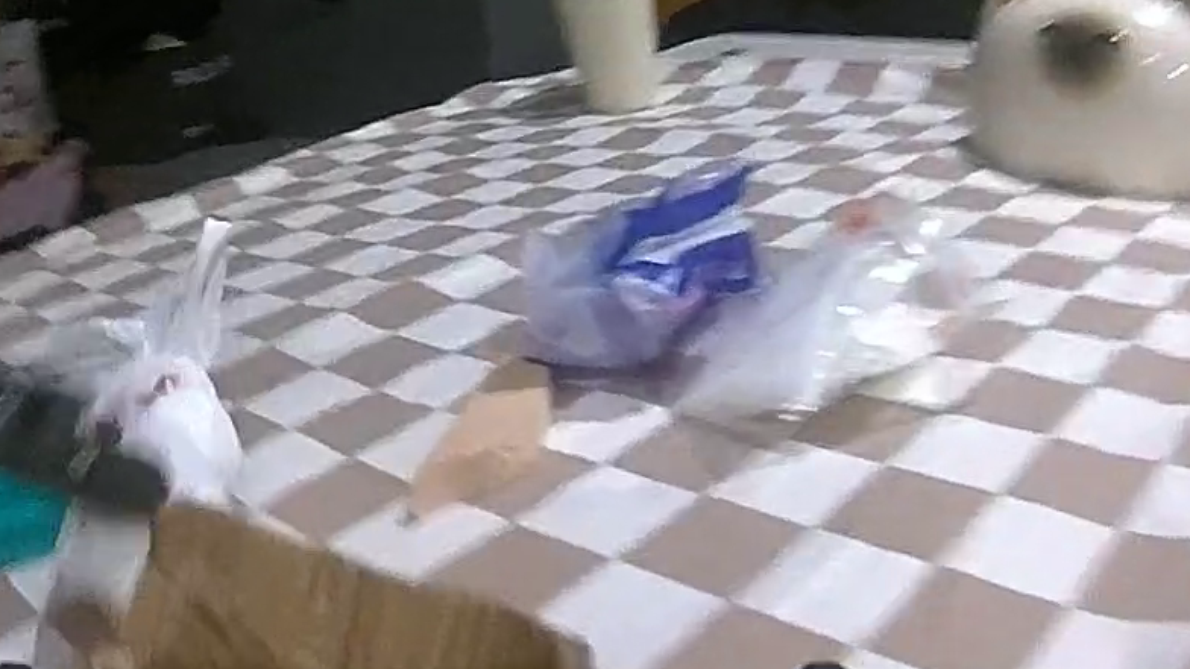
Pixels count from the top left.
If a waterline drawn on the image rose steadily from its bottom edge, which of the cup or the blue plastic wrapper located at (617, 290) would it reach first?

The blue plastic wrapper.

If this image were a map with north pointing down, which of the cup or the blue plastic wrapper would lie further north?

The blue plastic wrapper.

